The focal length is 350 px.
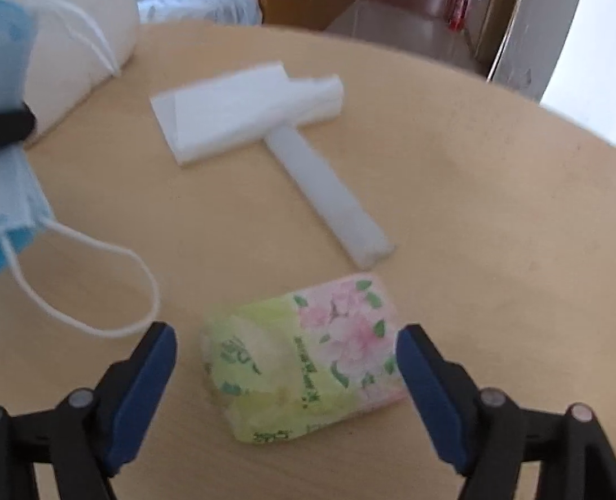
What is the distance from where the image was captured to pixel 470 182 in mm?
210

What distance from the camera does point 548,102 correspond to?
1.09 metres

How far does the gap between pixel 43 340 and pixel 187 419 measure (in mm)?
80

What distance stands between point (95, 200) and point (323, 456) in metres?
0.18

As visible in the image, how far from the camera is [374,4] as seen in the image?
298.6 cm

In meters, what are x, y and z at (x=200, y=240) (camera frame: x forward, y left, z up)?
(0.165, 0.053, 0.004)

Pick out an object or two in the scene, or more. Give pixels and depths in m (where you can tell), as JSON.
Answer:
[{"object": "floral tissue pack", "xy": [302, 359], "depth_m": 0.131}, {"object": "white strip", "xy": [330, 197], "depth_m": 0.182}, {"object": "folded white foam sheet", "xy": [238, 113]}, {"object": "round wooden table", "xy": [509, 202], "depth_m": 0.204}]

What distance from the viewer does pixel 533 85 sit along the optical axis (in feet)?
3.86

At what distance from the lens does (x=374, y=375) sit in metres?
0.13

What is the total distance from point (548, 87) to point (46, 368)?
1618mm

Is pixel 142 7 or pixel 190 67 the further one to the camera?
pixel 142 7

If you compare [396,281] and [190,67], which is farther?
[190,67]

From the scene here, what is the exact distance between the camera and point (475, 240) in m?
0.18

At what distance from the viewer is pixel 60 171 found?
0.614 feet

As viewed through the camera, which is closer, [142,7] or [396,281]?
[396,281]

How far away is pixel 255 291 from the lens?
0.15 m

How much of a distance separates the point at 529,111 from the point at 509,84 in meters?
1.63

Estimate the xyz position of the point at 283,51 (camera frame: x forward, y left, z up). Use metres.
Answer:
(0.305, 0.022, 0.198)
